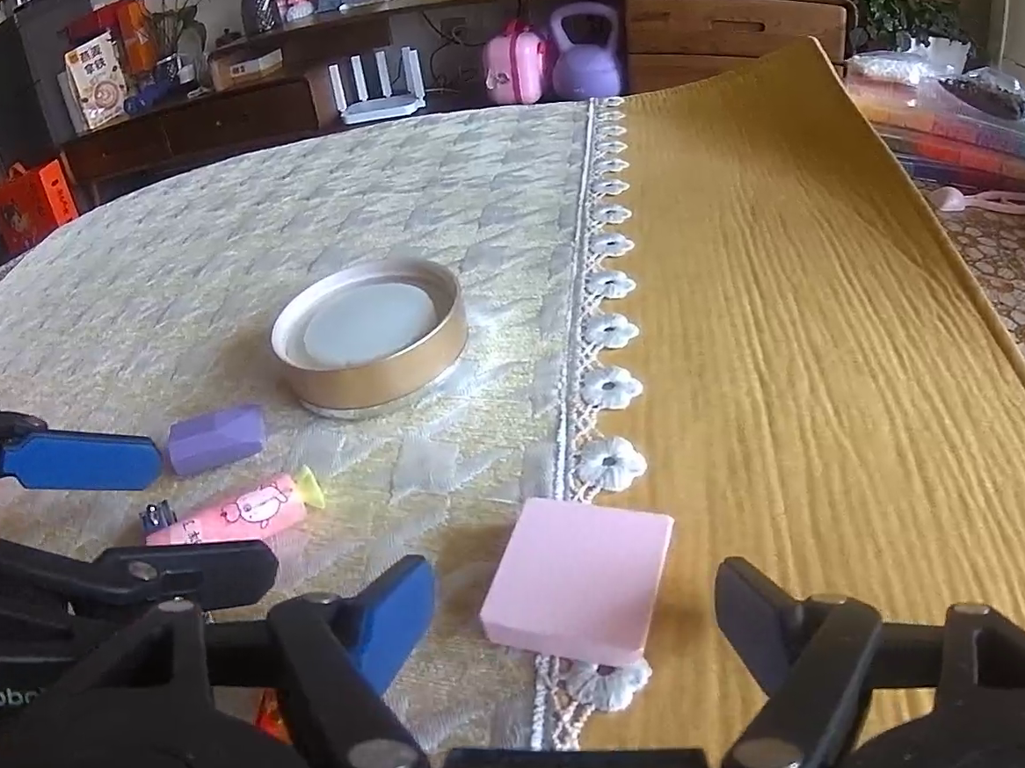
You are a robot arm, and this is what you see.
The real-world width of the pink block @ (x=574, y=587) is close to 4.0 centimeters.
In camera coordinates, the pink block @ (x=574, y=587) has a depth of 15.7 centimeters.
